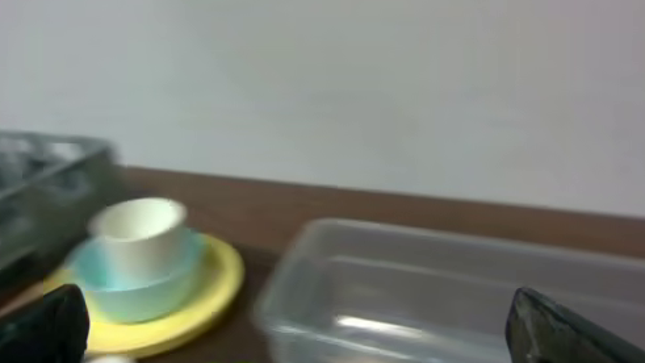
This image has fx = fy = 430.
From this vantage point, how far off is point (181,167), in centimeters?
The camera is 72.2cm from point (181,167).
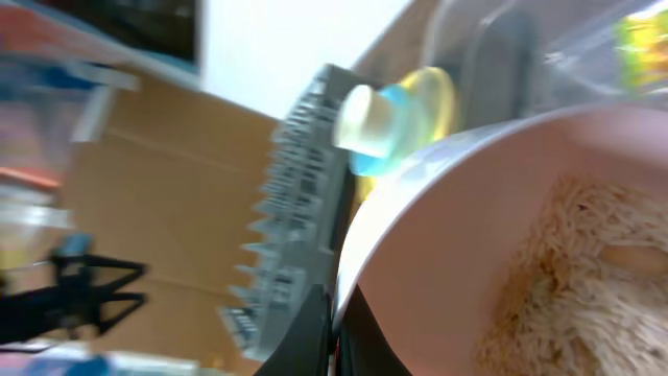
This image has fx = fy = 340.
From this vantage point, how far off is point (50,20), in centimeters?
The camera is 103.4cm from point (50,20).
